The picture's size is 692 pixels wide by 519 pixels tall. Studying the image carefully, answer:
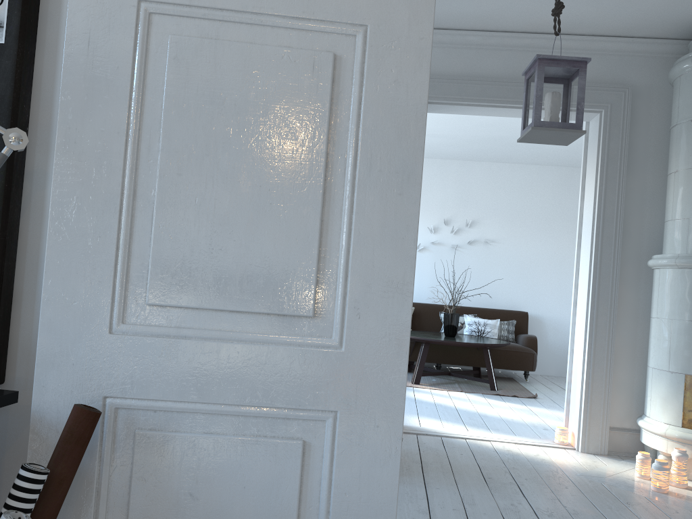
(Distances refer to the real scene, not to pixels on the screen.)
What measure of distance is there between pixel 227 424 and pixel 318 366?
196 mm

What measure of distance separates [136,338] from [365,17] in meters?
0.72

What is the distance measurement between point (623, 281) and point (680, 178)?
762 mm

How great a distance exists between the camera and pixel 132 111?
108cm

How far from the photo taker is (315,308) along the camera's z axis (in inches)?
43.6

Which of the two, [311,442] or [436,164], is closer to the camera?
[311,442]

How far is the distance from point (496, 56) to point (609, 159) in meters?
1.06

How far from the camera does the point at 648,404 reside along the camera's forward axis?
3796mm

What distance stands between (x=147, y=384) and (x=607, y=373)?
12.0 feet

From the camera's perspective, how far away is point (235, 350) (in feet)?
3.56

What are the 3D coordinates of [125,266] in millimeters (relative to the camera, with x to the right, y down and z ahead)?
(-397, -7, 1077)

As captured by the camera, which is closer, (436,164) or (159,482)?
(159,482)

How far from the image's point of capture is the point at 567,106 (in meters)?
2.51

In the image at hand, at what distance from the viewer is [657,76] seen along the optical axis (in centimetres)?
411

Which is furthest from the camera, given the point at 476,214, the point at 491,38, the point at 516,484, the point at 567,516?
the point at 476,214

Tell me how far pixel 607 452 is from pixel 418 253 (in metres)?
4.46

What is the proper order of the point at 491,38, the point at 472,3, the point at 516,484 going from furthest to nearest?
1. the point at 491,38
2. the point at 472,3
3. the point at 516,484

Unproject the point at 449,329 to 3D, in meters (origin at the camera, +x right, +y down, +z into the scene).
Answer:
(1.16, 0.67, 6.76)

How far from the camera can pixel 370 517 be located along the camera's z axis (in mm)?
1100

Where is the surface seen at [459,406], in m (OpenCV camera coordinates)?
(1.01, 1.21, 5.33)

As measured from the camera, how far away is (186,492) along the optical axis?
3.53 ft

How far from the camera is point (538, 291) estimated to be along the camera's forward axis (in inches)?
316

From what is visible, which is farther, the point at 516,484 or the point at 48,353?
the point at 516,484
